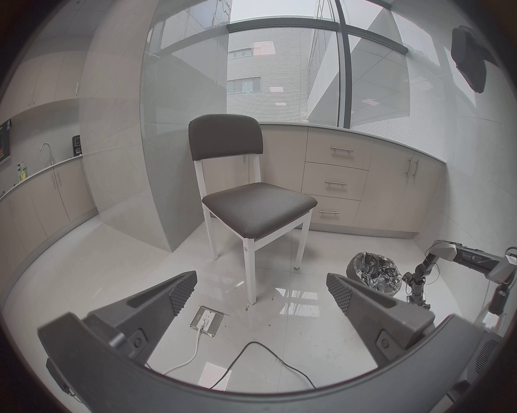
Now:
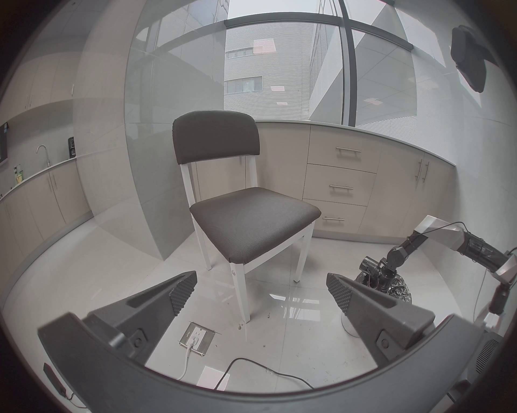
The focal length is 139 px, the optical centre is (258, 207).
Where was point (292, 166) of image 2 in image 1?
[292, 163]
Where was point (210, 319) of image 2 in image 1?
[219, 302]
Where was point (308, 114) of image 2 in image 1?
[306, 115]
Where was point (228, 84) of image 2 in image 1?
[227, 84]
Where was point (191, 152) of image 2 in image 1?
[204, 150]
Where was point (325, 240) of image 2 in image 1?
[322, 233]
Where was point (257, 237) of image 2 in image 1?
[265, 218]
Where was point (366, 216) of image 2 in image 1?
[359, 209]
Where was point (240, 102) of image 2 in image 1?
[240, 102]
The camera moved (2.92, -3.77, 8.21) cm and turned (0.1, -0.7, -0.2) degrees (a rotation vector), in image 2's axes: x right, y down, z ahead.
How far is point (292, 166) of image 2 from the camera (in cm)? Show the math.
Same point in image 1: (292, 163)
Lens distortion: small
With the camera's turn undone = (292, 163) rotated by (-0.1, 0.7, 0.2) degrees = (294, 163)
Parallax in y = 163 - 166 = -3 px, too small to triangulate
Depth by eye ≈ 80.0 cm
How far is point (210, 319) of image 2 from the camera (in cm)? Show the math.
Same point in image 1: (219, 302)
Lens distortion: too large to triangulate
Depth by eye ≈ 49.6 cm
